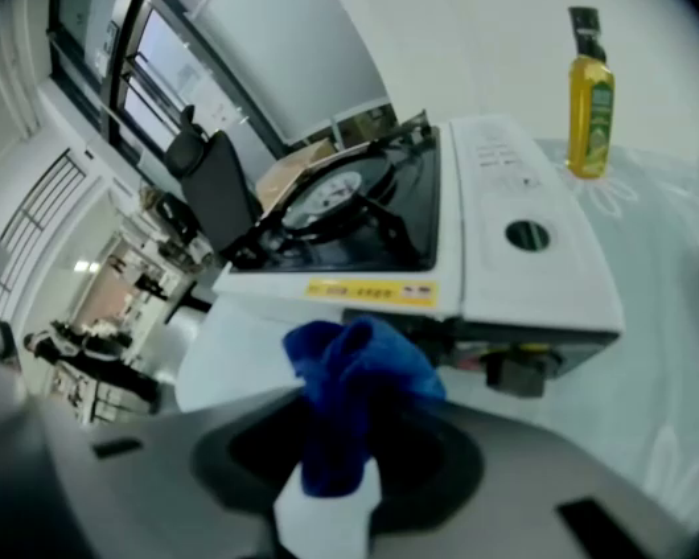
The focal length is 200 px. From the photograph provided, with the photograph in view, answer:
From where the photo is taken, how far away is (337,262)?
12.9 centimetres

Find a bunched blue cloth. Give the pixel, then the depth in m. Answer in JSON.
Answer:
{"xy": [356, 381], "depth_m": 0.081}

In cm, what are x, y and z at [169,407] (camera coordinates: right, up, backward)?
(-183.2, -130.8, -134.6)

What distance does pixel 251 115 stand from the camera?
1.092 meters

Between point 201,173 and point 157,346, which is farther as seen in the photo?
point 157,346

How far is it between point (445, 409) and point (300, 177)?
33.0 cm

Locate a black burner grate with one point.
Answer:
(360, 201)

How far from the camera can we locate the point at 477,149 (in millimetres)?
134

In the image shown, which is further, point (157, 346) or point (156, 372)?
point (157, 346)

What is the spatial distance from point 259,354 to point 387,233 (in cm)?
20.8

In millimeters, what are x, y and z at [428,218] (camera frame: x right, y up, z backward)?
(48, 37, -114)

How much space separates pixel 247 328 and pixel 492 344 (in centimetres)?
28.3

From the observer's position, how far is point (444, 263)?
93 millimetres

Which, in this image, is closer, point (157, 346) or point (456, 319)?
point (456, 319)

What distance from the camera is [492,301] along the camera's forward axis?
7.2 cm

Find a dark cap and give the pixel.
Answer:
[586, 21]

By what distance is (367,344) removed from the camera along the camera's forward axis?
83mm

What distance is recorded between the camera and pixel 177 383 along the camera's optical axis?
265 millimetres

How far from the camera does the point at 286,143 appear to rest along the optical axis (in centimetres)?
131.6

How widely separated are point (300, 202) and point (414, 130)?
0.153 metres

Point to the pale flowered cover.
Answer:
(689, 393)
